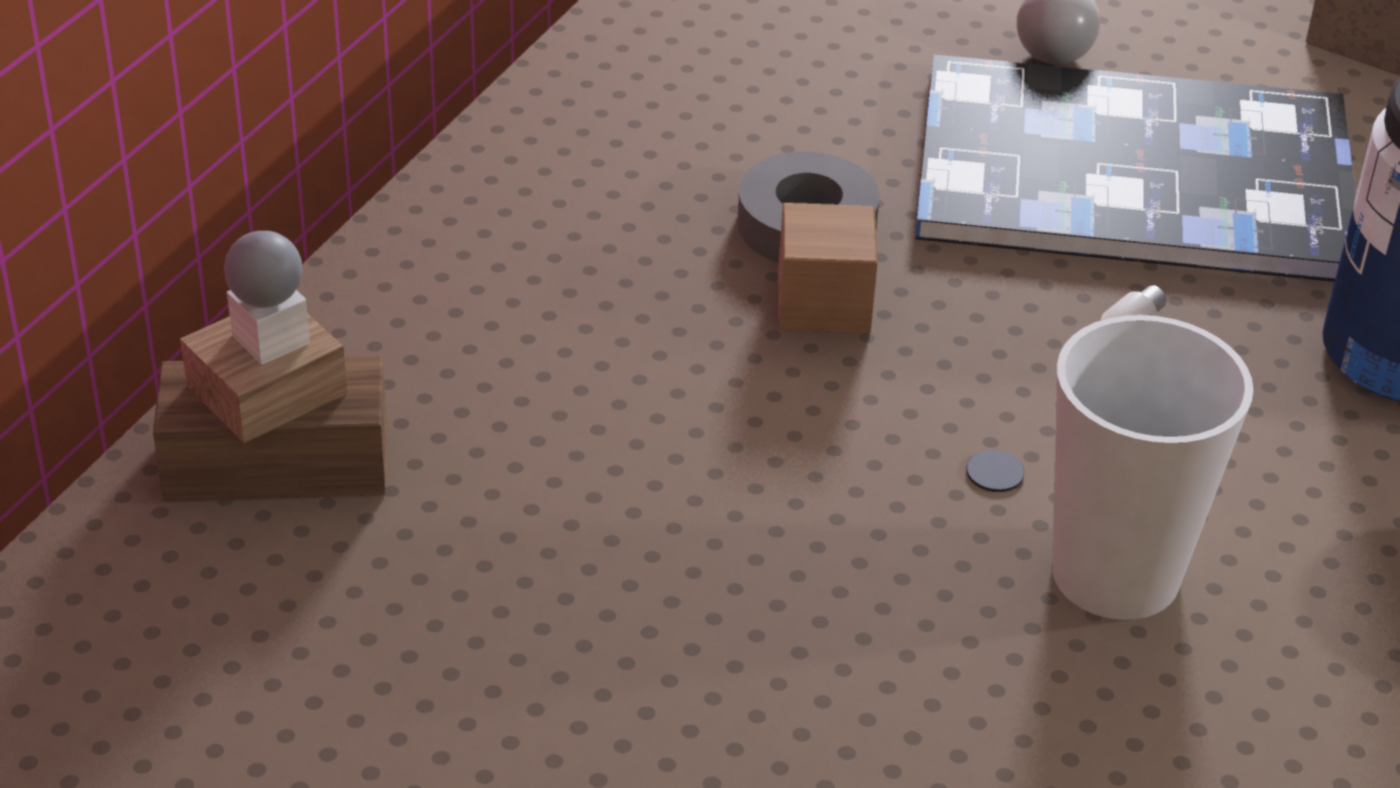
- Tell me the distance between the block at [266, 385] and pixel [539, 219].
- 0.230 metres.
- What depth would a depth sensor at the camera report for the ball at [263, 269]?
- 0.982 metres.
- Tell me the distance from the viewpoint to the cube at [827, 268].
- 1.116 metres.
- Give the depth of the block at [266, 385] relative to the camera.
- 1.005 metres.
- I'm trying to tell which is farther from the camera, the cup at [1133, 479] or pixel [1370, 48].
- Pixel [1370, 48].
